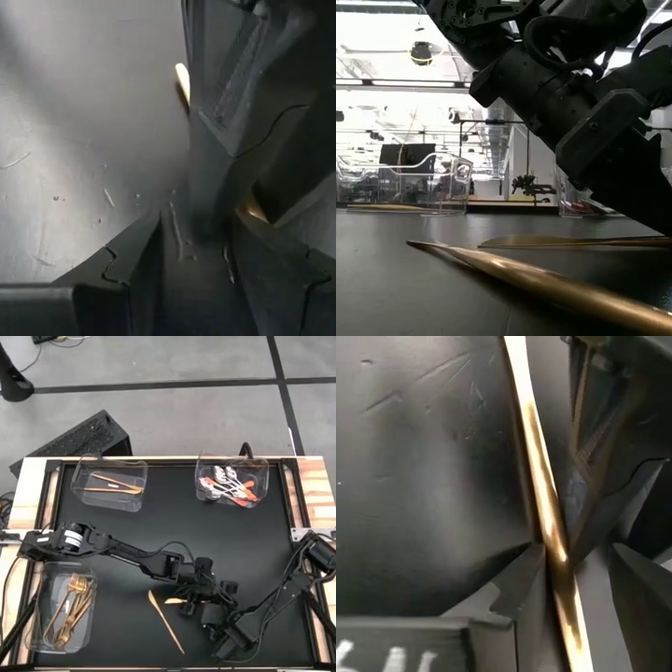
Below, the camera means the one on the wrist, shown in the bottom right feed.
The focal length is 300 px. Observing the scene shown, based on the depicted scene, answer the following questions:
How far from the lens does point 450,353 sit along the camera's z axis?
10.8cm

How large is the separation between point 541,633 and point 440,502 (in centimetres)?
5.3

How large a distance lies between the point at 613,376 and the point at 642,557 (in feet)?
0.170

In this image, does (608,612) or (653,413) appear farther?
(608,612)

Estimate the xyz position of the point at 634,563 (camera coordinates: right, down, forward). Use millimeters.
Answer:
(38, 17, 83)

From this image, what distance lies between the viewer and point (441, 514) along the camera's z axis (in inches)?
3.95

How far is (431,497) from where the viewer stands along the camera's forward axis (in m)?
0.100

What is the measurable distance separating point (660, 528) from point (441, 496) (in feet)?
0.260

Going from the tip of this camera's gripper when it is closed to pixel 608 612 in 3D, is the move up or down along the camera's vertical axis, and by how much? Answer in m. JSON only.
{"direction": "down", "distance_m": 0.021}

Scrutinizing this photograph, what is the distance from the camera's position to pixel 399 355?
3.98 inches

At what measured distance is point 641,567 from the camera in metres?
0.080

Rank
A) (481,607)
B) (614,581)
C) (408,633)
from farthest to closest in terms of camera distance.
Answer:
1. (614,581)
2. (481,607)
3. (408,633)

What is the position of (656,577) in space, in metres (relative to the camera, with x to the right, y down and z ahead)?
(0.039, 0.019, 0.073)

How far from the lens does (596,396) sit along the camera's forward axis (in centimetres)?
7.4

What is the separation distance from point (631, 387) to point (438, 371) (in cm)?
6.7

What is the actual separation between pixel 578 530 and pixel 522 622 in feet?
0.135

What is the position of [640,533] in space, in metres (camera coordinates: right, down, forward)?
(0.053, 0.011, 0.111)

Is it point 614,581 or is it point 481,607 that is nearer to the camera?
point 481,607

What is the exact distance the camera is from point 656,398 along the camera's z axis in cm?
6.1

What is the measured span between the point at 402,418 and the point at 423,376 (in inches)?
0.64

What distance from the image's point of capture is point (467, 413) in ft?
0.351

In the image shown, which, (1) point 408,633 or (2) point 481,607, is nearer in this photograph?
(1) point 408,633

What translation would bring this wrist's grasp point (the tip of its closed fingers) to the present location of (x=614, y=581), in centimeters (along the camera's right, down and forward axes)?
(1.0, 0.7, -1.0)

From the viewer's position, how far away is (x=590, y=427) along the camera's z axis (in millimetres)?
80

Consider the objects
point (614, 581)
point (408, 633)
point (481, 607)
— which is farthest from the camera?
point (614, 581)

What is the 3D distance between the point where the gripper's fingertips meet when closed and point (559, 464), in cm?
3.6

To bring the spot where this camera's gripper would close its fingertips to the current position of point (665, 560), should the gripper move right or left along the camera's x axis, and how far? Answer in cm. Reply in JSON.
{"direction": "right", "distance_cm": 3.5}
